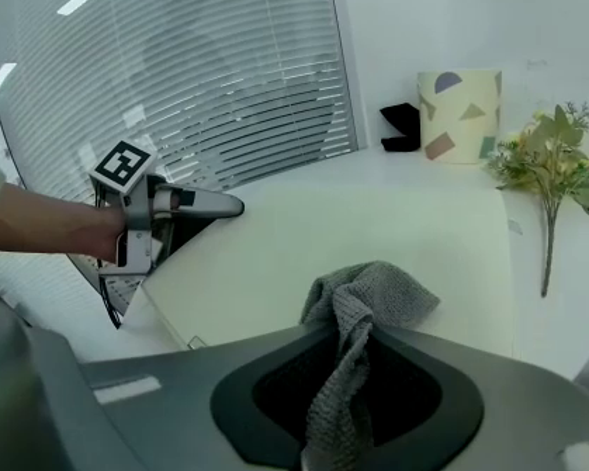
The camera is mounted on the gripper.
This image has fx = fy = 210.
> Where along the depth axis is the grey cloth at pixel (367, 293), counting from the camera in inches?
4.2
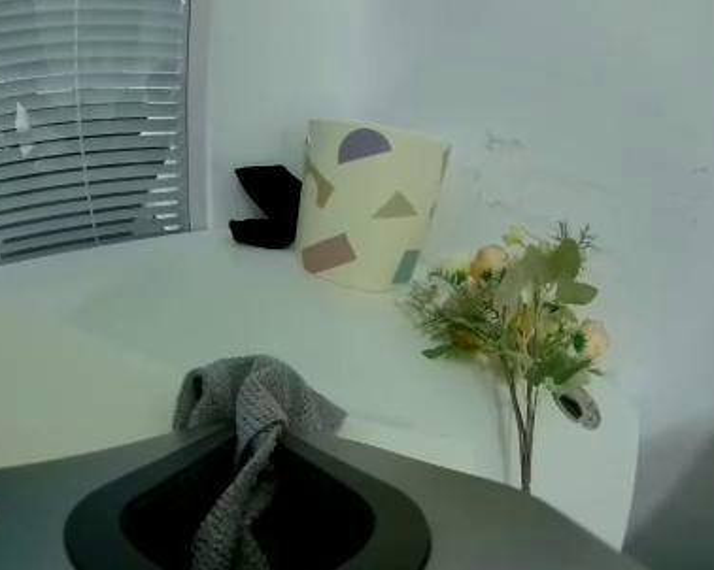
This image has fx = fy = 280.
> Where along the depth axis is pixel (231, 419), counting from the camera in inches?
3.8
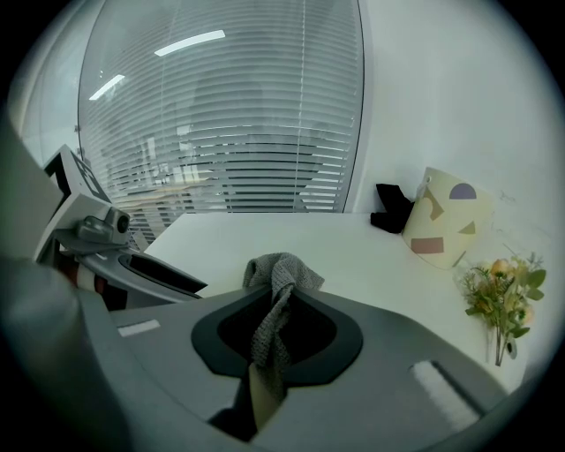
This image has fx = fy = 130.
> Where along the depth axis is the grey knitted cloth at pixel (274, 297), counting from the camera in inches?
3.8
